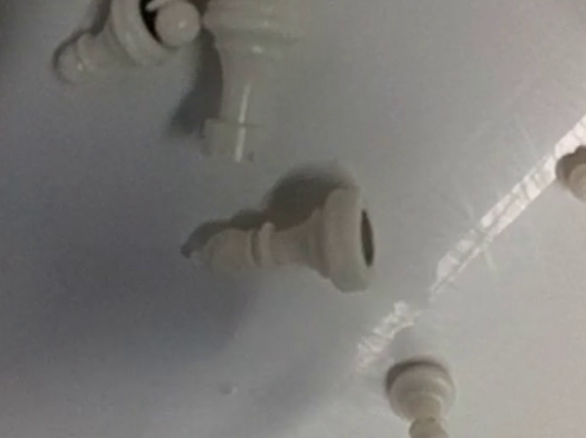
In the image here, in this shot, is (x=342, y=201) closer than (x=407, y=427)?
Yes

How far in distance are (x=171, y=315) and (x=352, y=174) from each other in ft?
0.169

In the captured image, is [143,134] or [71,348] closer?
[143,134]

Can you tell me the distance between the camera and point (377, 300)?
0.392 ft

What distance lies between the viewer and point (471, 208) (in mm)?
110

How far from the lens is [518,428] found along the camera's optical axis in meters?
0.132

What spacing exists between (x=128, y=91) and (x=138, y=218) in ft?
0.087

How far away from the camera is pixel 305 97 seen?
0.105 m

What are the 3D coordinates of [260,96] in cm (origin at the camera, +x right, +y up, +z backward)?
(-0.6, 2.2, -9.8)

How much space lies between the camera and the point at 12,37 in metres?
0.103

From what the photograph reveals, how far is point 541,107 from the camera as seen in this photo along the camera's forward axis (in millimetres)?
102

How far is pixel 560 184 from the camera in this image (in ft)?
0.351

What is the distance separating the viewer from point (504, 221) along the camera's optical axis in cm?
11.1

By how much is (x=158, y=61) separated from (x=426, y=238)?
0.063m

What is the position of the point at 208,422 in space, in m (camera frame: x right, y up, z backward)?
(-0.022, -0.051, -0.136)

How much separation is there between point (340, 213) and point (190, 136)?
33 mm

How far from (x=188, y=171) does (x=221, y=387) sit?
53 millimetres

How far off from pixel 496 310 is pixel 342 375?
3.9cm

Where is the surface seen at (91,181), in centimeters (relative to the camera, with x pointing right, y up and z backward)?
(-4.2, 0.8, -11.4)

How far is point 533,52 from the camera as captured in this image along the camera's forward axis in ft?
0.321
